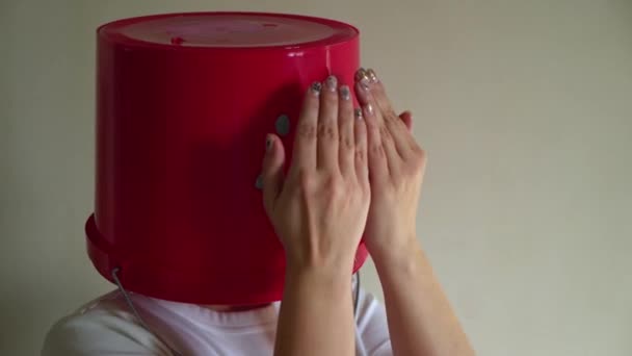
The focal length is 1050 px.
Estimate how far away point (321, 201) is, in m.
0.979
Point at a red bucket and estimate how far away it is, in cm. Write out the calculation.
Location: (201, 146)
Endpoints: (155, 296), (242, 13)
Apparent span = √((242 - 155)² + (296 - 13)²) = 296 px
Physical span ≈ 28.0 cm
Depth = focal length · physical span / apparent span = 1050 · 28.0 / 296 = 99.3 cm
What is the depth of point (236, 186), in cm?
98.8
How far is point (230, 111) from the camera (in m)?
0.971
